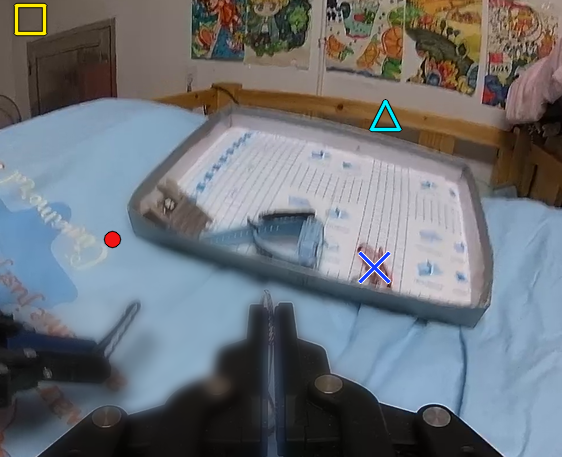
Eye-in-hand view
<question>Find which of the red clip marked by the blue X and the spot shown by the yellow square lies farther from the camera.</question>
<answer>spot shown by the yellow square</answer>
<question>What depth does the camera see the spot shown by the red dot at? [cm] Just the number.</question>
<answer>32.4</answer>
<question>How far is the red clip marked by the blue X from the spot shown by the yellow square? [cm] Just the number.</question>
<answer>247.2</answer>
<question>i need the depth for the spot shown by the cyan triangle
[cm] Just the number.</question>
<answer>106.6</answer>
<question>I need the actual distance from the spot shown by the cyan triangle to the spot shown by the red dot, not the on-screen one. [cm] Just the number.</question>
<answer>97.4</answer>
